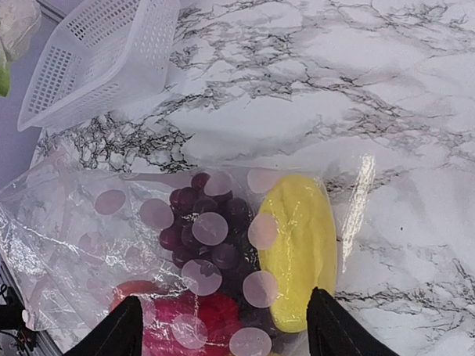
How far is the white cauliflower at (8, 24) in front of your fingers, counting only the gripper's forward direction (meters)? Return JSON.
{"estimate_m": 0.217}

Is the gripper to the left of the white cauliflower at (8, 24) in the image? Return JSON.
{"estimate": false}

